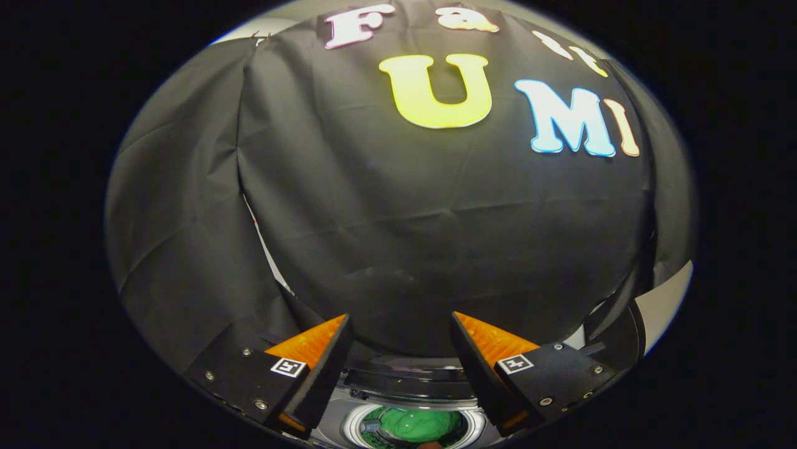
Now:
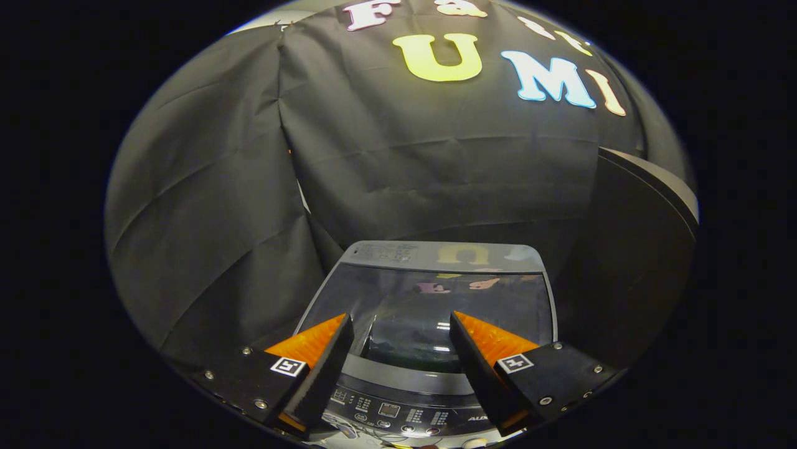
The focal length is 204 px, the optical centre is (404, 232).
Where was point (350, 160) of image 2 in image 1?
[325, 236]
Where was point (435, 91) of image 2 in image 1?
[430, 142]
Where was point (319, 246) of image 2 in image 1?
[301, 322]
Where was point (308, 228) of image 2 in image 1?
[287, 307]
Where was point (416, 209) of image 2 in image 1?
[403, 288]
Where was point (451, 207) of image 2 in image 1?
[442, 285]
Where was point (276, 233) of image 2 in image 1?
[252, 317]
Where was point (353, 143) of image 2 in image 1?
[328, 214]
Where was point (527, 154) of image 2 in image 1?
[532, 222]
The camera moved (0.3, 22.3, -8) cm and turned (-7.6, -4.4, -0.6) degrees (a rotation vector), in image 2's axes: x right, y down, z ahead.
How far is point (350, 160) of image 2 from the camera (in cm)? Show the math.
In image 1: (325, 236)
Lens distortion: too large to triangulate
Depth by eye ≈ 65.5 cm
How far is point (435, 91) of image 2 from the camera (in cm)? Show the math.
In image 1: (430, 142)
Lens distortion: too large to triangulate
Depth by eye ≈ 54.0 cm
